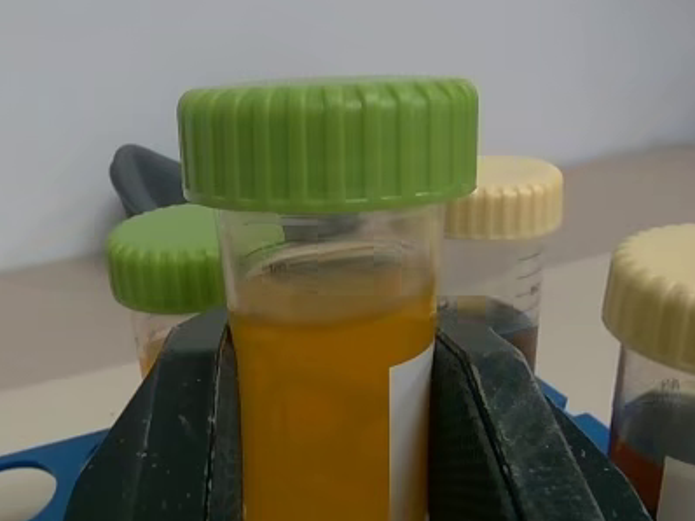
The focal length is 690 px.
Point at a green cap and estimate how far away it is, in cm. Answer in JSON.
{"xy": [334, 144], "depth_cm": 6.7}
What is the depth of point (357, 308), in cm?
7.4
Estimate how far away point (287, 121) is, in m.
0.067
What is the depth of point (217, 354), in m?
0.078
